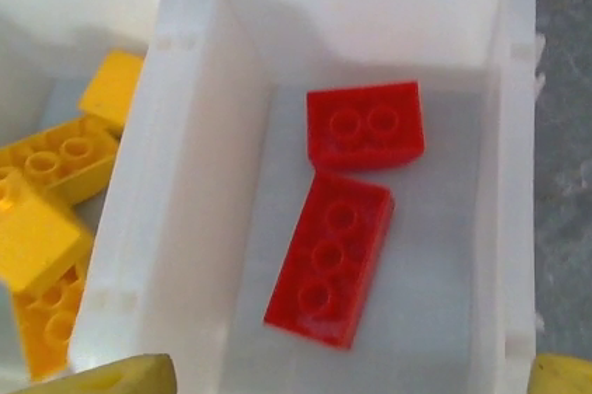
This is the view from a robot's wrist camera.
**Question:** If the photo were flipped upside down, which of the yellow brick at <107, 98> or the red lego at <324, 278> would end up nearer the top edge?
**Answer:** The red lego.

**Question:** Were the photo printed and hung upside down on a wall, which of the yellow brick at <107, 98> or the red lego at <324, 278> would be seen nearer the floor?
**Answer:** The yellow brick.

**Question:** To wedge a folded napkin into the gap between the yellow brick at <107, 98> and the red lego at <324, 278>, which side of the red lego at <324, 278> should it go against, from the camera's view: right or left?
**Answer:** Left.

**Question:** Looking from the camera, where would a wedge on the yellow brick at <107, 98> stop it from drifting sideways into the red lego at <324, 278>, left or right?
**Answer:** Right.

